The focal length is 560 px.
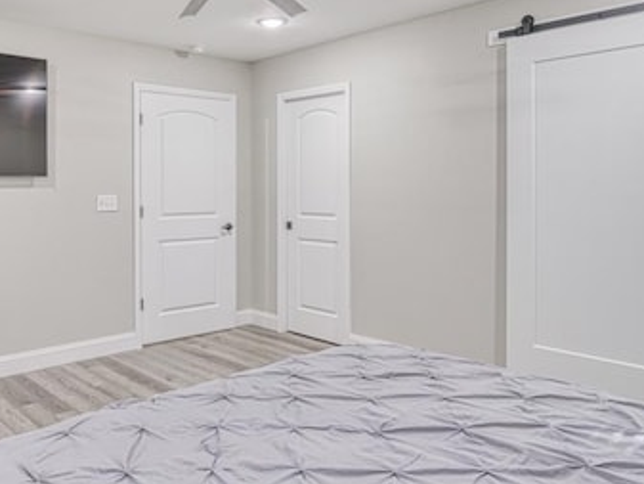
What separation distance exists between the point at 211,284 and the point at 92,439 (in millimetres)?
3668

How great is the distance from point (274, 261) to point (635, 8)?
3.33 metres

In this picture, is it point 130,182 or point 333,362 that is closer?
point 333,362

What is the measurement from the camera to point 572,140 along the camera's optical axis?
332cm

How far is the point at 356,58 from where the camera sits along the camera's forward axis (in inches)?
174

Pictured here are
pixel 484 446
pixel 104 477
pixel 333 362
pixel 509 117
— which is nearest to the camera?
pixel 104 477

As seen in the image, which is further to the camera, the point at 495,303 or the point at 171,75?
the point at 171,75

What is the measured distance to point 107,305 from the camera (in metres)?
4.38

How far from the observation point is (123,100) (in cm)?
431

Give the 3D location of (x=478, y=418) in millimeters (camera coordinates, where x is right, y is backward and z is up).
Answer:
(429, -1730, -490)

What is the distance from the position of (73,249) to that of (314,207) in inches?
79.9

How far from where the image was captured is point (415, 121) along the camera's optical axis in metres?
4.13

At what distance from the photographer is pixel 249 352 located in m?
4.58

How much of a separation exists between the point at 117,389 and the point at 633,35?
11.9ft

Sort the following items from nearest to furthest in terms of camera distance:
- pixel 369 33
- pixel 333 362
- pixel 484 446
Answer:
pixel 484 446, pixel 333 362, pixel 369 33

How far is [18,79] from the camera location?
143 inches

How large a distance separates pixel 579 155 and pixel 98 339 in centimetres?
357

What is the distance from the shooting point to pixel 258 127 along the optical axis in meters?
5.29

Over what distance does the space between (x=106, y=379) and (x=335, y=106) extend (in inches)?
109

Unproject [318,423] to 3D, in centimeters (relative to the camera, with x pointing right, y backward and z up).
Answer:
(-2, -166, -51)

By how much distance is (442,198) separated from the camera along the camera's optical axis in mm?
4039

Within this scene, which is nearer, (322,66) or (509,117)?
(509,117)

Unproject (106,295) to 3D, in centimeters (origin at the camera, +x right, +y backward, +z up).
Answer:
(-174, -436, -42)
